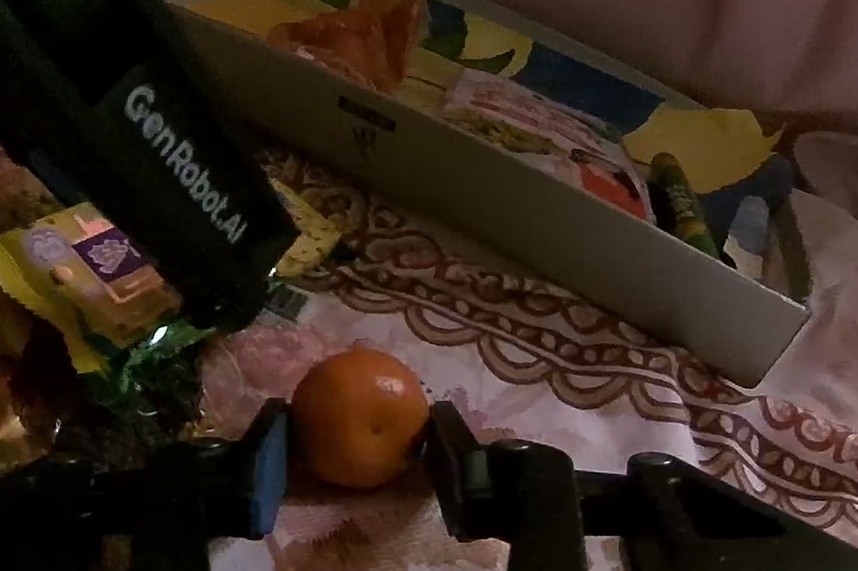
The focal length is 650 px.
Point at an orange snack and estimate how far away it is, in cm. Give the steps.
Position in the image: (359, 409)
Edge pixels: (295, 391), (414, 442)
Apparent span = sqrt((414 - 295)**2 + (442 - 391)**2) = 129 px
Actual span ~ 2.8 cm
Distance = focal length * actual span / apparent span = 650 * 2.8 / 129 = 14.1 cm
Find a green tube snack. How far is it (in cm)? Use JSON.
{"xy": [667, 176], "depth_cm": 29.4}
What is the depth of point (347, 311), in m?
0.20
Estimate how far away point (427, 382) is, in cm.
18.1
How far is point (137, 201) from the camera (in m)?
0.09
